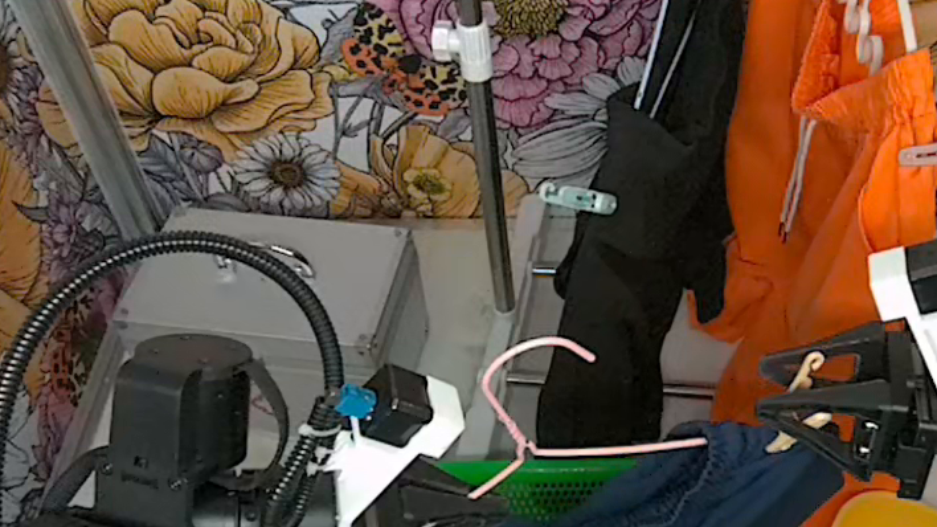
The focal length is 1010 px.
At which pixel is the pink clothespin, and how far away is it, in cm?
(916, 154), 67.5 cm
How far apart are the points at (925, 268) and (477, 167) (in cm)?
50.1
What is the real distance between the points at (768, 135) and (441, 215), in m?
0.46
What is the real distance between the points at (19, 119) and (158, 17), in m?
0.17
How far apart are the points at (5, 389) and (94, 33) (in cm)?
76.1
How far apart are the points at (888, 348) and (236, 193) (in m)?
0.90
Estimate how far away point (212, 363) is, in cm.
50.6
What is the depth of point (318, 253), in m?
0.98
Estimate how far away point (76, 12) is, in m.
1.04
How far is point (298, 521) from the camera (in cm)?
53.2
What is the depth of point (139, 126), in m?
1.16
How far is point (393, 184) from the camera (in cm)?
123.0
